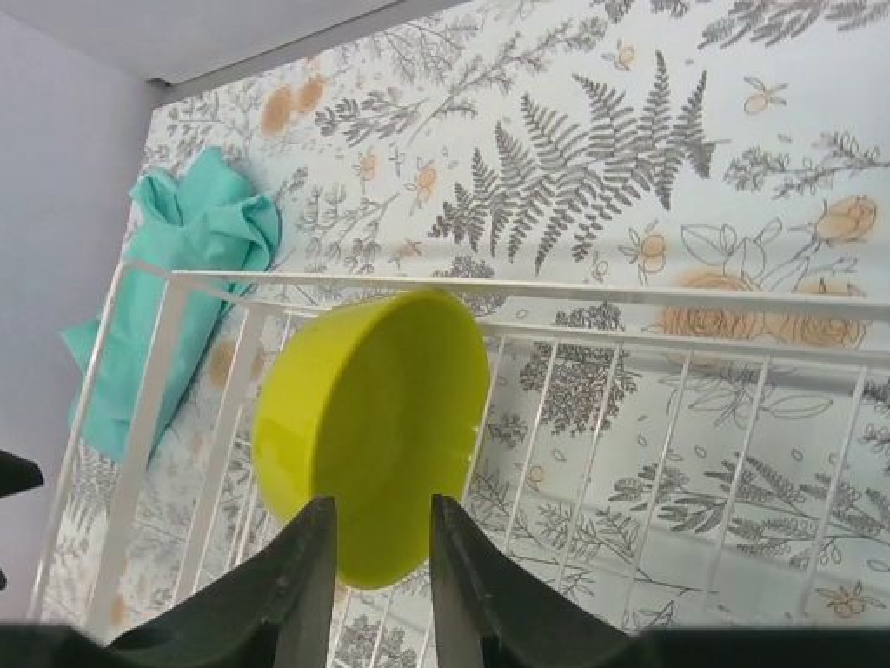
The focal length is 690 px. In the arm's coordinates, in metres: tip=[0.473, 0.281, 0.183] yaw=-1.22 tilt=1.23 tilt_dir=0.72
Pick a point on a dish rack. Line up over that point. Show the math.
Dish rack: pixel (690, 355)
Spot straight below the gripper: (700, 538)
Error right in the image ≈ 0.002 m
Error up in the image ≈ 0.074 m
Image right, in the arm's axes = (cos(yaw), sin(yaw)) = (cos(-1.22), sin(-1.22)) = (0.344, -0.939)
Image up, in the arm's axes = (-sin(yaw), cos(yaw)) = (0.939, 0.344)
Move = error right × image right + error up × image up = 0.002 × (0.344, -0.939) + 0.074 × (0.939, 0.344) = (0.070, 0.024) m
Target = tip + move = (0.473, 0.281) + (0.070, 0.024) = (0.543, 0.305) m
Distance to move = √(0.070² + 0.024²) = 0.074 m
Already lined up (within 0.02 m)? 0.074 ≥ 0.02, so no
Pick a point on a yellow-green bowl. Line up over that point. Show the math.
Yellow-green bowl: pixel (371, 407)
Spot straight below the gripper: (700, 538)
Error right in the image ≈ -0.092 m
Error up in the image ≈ 0.053 m
Image right, in the arm's axes = (cos(yaw), sin(yaw)) = (cos(-1.22), sin(-1.22)) = (0.344, -0.939)
Image up, in the arm's axes = (-sin(yaw), cos(yaw)) = (0.939, 0.344)
Move = error right × image right + error up × image up = -0.092 × (0.344, -0.939) + 0.053 × (0.939, 0.344) = (0.018, 0.105) m
Target = tip + move = (0.473, 0.281) + (0.018, 0.105) = (0.491, 0.386) m
Distance to move = √(0.018² + 0.105²) = 0.107 m
Already lined up (within 0.02 m)? 0.107 ≥ 0.02, so no
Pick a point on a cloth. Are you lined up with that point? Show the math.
Cloth: pixel (207, 221)
Spot straight below the gripper: (700, 538)
Error right in the image ≈ -0.301 m
Error up in the image ≈ 0.228 m
Image right, in the arm's axes = (cos(yaw), sin(yaw)) = (cos(-1.22), sin(-1.22)) = (0.344, -0.939)
Image up, in the arm's axes = (-sin(yaw), cos(yaw)) = (0.939, 0.344)
Move = error right × image right + error up × image up = -0.301 × (0.344, -0.939) + 0.228 × (0.939, 0.344) = (0.111, 0.361) m
Target = tip + move = (0.473, 0.281) + (0.111, 0.361) = (0.584, 0.642) m
Distance to move = √(0.111² + 0.361²) = 0.378 m
Lined up (within 0.02 m)? 0.378 ≥ 0.02, so no
